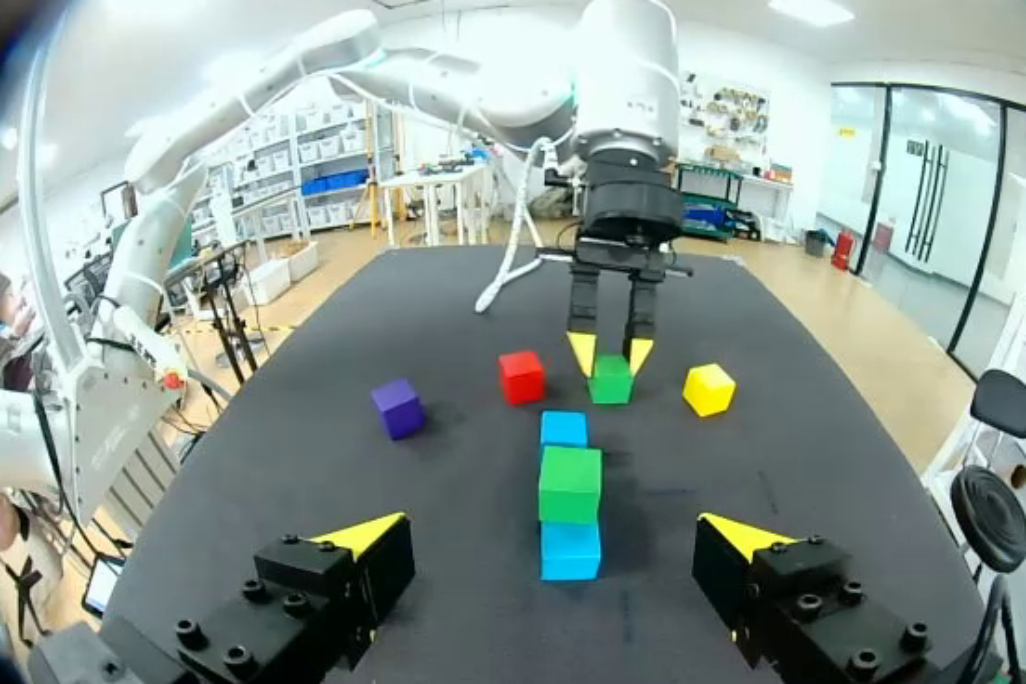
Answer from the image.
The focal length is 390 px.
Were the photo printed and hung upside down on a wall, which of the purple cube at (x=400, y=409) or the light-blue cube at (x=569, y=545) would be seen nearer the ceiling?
the light-blue cube

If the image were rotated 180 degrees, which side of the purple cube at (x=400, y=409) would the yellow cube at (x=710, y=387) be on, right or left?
left

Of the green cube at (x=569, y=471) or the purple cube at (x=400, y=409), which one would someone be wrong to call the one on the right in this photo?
the purple cube

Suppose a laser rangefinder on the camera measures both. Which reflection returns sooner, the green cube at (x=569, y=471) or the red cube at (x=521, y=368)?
the green cube

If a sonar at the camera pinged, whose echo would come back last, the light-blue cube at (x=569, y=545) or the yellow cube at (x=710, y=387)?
the yellow cube

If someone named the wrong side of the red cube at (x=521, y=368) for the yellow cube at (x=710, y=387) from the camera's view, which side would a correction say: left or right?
right

